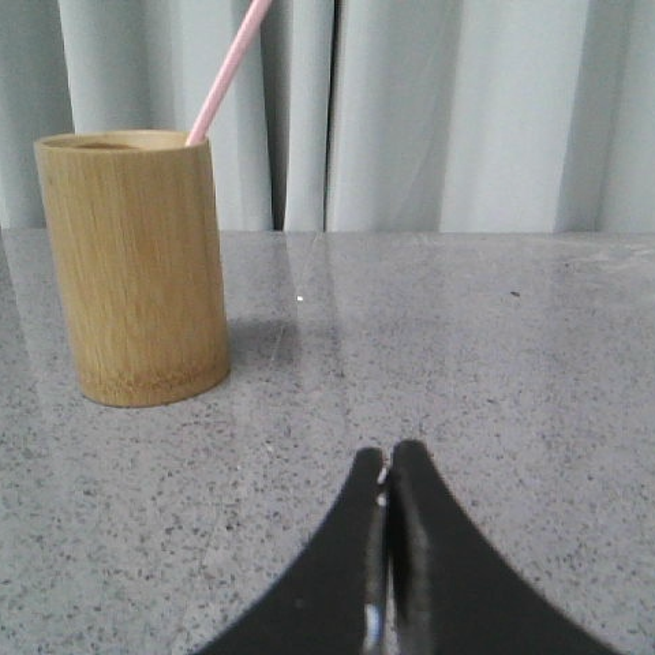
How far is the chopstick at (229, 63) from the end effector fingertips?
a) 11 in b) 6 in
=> a
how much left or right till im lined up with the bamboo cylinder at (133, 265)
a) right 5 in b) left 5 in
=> b
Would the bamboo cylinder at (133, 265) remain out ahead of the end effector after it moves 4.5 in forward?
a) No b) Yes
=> b
